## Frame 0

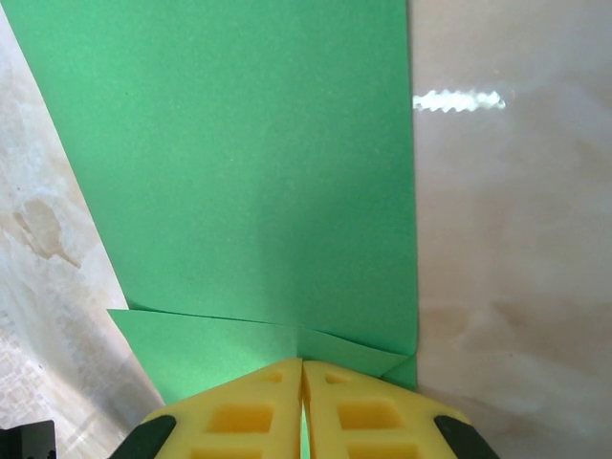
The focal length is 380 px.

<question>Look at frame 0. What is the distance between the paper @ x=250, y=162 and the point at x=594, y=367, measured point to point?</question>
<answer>2.7 inches</answer>
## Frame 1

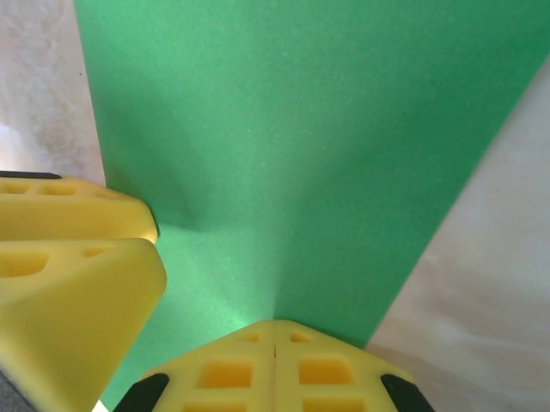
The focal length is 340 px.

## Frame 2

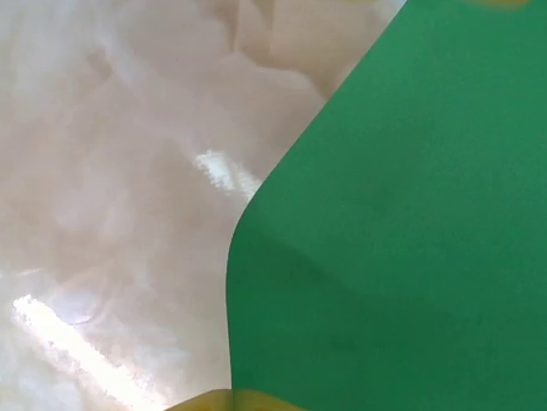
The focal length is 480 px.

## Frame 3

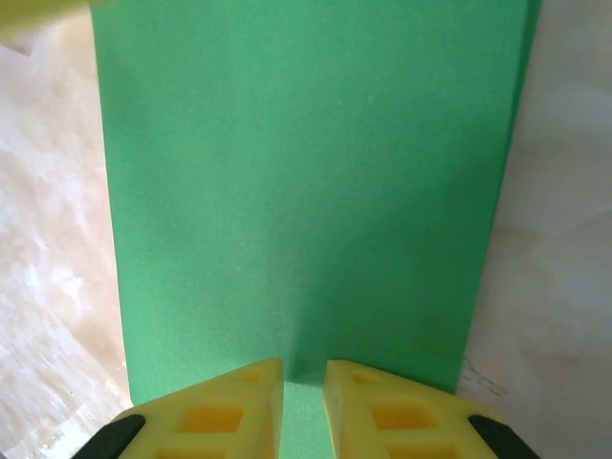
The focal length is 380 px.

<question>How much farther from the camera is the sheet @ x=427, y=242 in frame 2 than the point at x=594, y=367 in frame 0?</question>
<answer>2.3 inches</answer>
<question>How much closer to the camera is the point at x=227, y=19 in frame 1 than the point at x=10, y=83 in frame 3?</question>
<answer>1.6 inches</answer>
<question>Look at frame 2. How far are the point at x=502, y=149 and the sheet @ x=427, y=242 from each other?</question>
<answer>1.1 inches</answer>
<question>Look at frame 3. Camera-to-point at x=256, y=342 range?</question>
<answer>3.9 inches</answer>
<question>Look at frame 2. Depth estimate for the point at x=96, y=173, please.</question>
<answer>5.0 inches</answer>
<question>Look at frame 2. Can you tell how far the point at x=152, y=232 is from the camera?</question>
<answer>4.9 inches</answer>
